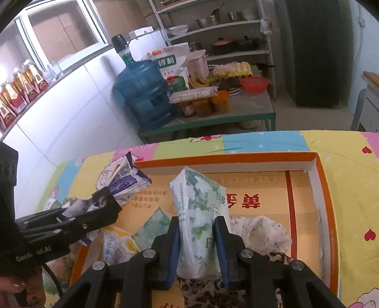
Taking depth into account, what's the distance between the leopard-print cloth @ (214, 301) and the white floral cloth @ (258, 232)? about 6.4 cm
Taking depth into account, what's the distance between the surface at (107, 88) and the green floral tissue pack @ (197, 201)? about 93.1 cm
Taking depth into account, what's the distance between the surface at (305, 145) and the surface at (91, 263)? about 36.4 cm
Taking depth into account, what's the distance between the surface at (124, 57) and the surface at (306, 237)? about 99.2 cm
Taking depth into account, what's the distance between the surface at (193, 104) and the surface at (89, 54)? about 72.1 cm
